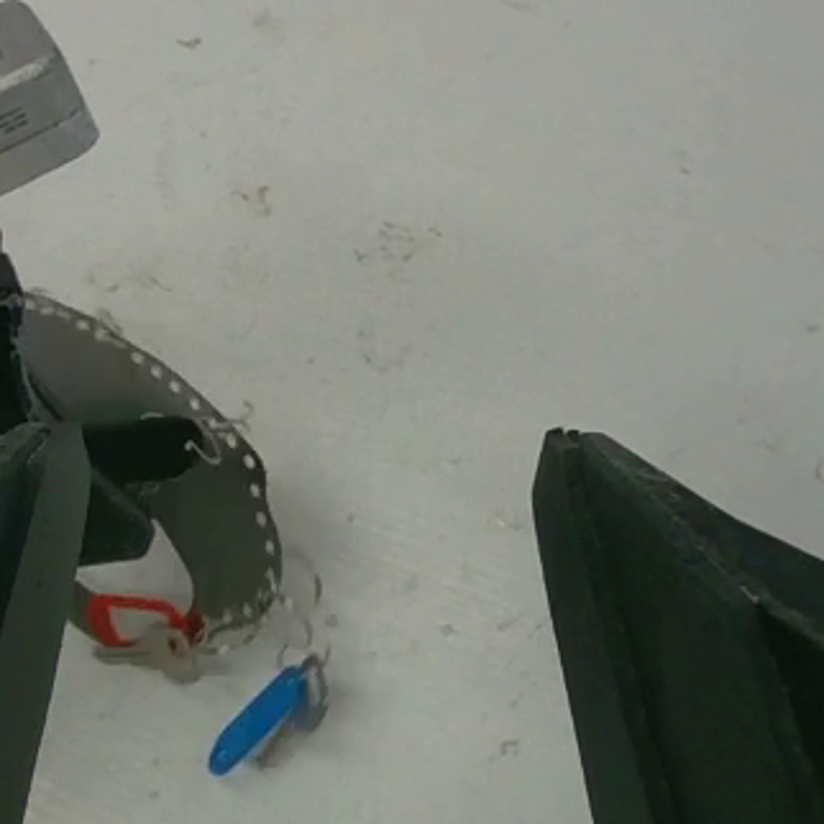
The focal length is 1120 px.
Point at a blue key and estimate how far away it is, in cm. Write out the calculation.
Location: (257, 725)
Edge pixels: (220, 776), (323, 673)
Apparent span = sqrt((323 - 220)^2 + (776 - 673)^2) = 146 px
Actual span ≈ 5.1 cm
Depth = focal length * actual span / apparent span = 1120 * 5.1 / 146 = 39.1 cm
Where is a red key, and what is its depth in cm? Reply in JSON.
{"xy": [134, 620], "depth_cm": 39.5}
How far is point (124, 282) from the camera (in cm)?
49.1
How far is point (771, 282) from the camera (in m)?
0.45
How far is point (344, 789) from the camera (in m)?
0.40
